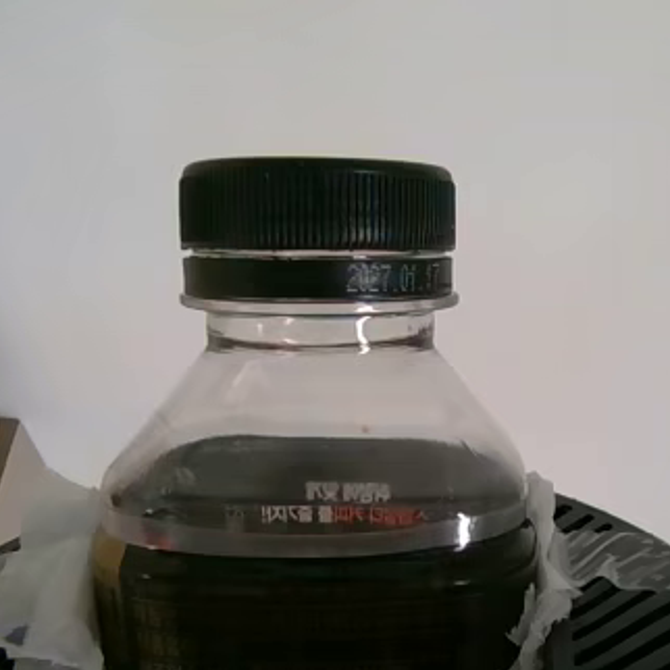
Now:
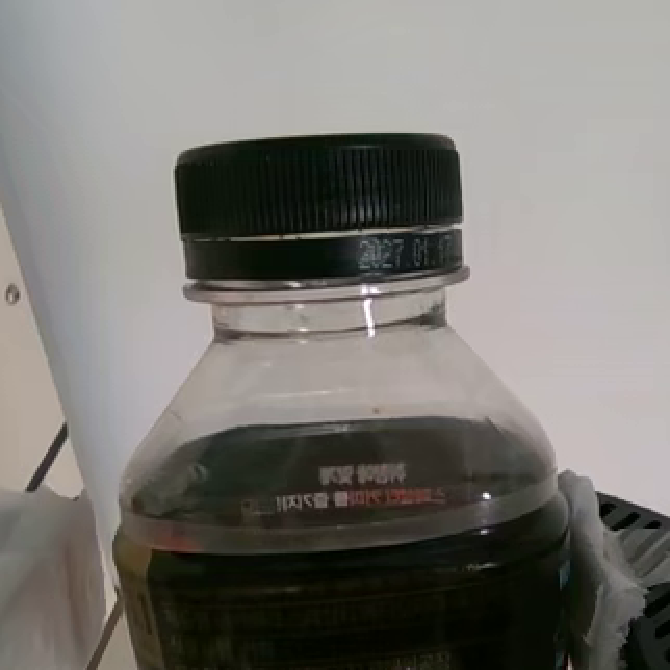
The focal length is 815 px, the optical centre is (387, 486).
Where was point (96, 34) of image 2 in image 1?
out of view
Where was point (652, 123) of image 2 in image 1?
out of view
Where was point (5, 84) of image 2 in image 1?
out of view
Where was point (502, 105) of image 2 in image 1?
out of view
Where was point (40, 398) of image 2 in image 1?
out of view
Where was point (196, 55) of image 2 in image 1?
out of view
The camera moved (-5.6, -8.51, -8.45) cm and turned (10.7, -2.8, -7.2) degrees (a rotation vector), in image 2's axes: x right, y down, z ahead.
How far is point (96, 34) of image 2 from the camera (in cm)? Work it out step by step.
Match in image 1: out of view, so can't triangulate
Depth ≈ 50.8 cm
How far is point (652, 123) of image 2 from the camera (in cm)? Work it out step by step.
Match in image 1: out of view, so can't triangulate
Depth ≈ 46.6 cm
